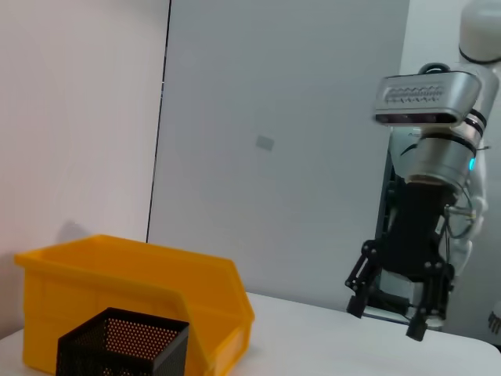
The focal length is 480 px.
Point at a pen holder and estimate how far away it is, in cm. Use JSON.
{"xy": [121, 345], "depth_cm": 39.6}
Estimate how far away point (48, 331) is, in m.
0.48
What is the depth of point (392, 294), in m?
2.49
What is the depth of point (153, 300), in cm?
43.2
